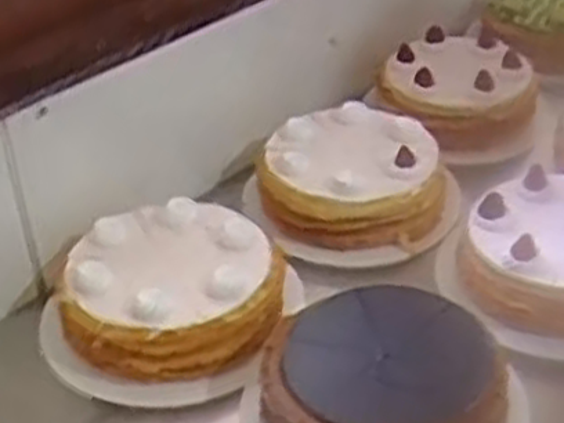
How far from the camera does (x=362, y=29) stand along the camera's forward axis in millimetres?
1028

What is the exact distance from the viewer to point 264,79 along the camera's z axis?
973mm

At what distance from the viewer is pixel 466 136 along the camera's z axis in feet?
3.25

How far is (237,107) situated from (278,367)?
0.36m

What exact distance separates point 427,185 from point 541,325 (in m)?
0.18

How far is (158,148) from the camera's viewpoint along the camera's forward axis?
0.89m

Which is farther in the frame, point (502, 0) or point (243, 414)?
point (502, 0)

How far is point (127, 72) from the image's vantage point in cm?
87.5

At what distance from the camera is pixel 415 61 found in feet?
3.29

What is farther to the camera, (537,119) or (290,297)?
(537,119)

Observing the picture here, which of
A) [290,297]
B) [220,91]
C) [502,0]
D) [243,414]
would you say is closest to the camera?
[243,414]

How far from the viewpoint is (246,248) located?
2.563 feet

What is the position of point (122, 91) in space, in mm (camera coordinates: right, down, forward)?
(-139, -105, 865)

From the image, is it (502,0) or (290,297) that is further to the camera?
(502,0)

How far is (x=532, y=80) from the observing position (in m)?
1.09

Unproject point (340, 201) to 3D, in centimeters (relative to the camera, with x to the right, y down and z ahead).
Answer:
(5.2, -0.9, 84.1)

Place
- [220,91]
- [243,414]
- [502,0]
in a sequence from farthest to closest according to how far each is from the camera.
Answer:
[502,0]
[220,91]
[243,414]

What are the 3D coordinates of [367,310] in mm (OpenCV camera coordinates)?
(64, 75, 711)

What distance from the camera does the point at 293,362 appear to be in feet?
2.23

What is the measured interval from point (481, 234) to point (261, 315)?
0.20 metres

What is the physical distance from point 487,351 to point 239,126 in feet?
1.26

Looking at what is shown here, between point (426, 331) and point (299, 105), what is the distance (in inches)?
15.01

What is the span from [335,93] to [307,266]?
0.829 feet
